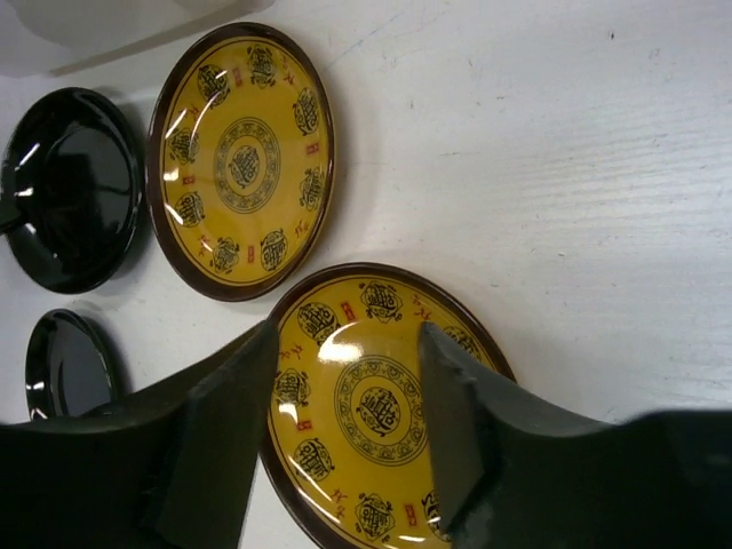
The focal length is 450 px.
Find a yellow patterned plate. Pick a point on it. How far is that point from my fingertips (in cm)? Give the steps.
Where the fingertips would meet: pixel (347, 331), depth: about 14.9 cm
Yellow patterned plate: pixel (243, 149), depth: about 25.7 cm
Forward = object depth - fingertip depth = 25.7 - 14.9 = 10.8 cm
Right of the fingertips: about -6.5 cm
Down from the fingertips: about -9.3 cm
Straight-line distance = sqrt(forward^2 + right^2 + down^2) = sqrt(10.8^2 + (-6.5)^2 + (-9.3)^2) = 15.7 cm
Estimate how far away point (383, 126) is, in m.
0.211
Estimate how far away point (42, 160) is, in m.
0.355
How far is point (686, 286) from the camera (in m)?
0.152
